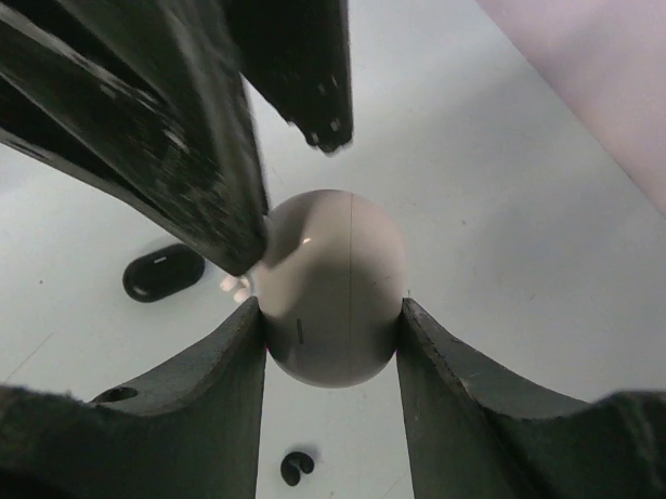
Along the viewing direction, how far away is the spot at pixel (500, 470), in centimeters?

Approx. 5.7 cm

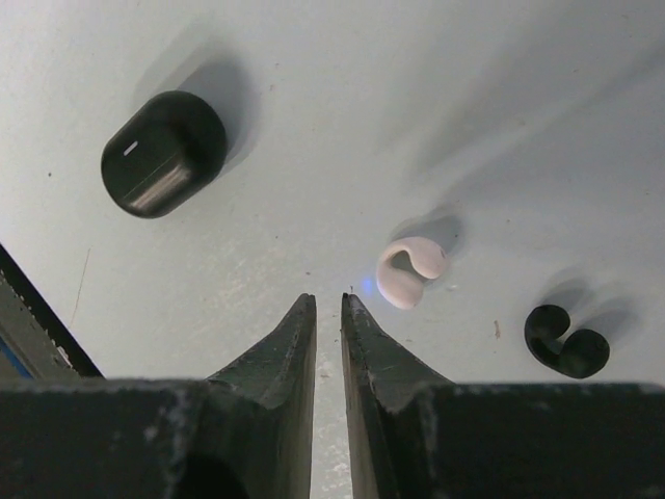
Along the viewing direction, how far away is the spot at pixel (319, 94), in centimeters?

Approx. 16.3 cm

